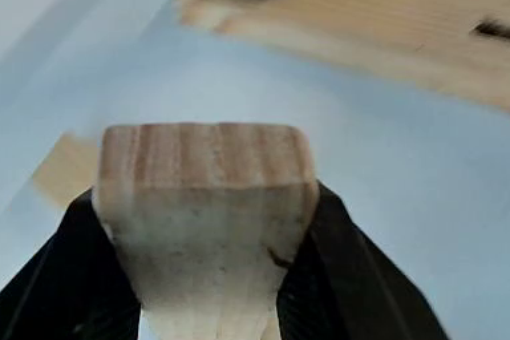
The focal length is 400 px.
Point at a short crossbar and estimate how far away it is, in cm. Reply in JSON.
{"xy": [205, 207], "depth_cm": 6.2}
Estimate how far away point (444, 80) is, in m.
0.196
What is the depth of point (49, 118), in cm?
25.3
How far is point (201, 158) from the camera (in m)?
0.062
